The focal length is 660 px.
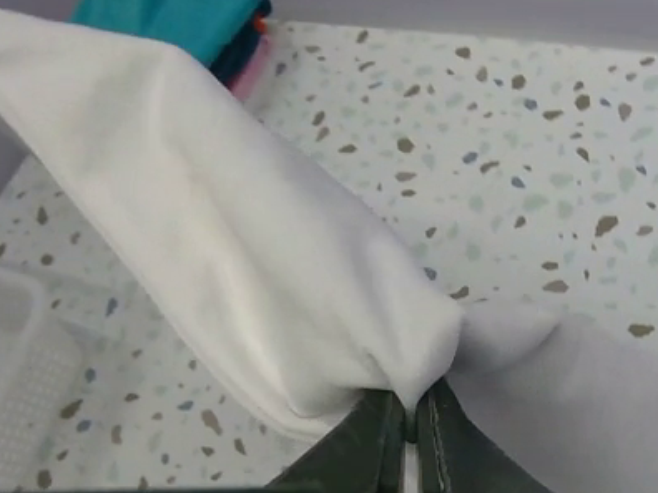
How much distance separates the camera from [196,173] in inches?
7.10

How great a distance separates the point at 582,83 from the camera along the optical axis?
24.40 inches

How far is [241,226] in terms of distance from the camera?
164 millimetres

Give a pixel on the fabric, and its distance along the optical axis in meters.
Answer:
[238, 246], 0.166 meters

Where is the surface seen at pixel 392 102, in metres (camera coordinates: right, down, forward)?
(0.068, -0.152, 0.699)

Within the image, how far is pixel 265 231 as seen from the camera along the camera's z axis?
0.516ft

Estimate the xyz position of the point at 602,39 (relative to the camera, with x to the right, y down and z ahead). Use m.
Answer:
(0.273, -0.209, 0.640)

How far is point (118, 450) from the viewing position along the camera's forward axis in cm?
61.1

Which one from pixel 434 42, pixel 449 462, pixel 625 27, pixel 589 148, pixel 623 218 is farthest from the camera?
pixel 434 42

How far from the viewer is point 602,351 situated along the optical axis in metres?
0.468

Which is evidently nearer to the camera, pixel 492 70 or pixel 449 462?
pixel 449 462

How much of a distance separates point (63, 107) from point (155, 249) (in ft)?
0.202

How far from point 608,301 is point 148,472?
424mm

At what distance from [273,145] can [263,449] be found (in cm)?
43.2

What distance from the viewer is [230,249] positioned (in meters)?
0.168

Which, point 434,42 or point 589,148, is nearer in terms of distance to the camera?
point 589,148

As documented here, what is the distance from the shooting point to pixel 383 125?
0.688 metres

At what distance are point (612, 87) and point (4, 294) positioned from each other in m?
0.603
